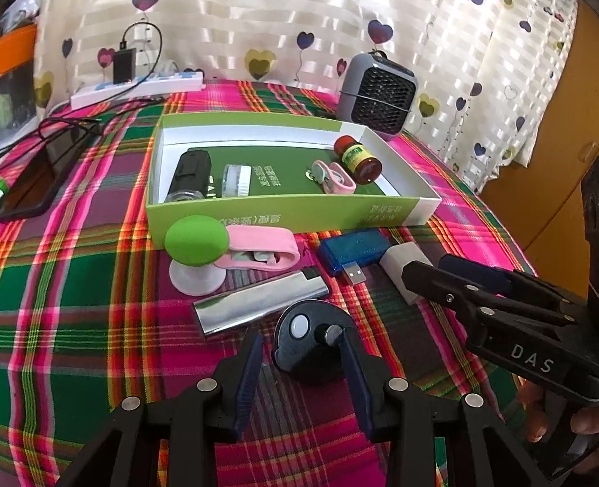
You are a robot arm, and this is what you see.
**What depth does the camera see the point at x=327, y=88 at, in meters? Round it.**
I'd estimate 0.55 m.

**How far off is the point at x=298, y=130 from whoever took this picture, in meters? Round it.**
0.27 m from the camera.

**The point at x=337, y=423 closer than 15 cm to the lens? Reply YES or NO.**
YES

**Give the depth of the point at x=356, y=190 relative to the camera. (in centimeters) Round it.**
Maybe 24 cm.

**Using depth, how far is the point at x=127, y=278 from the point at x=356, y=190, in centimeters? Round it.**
Around 21 cm, point to point.

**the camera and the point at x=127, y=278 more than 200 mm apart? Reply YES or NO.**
NO

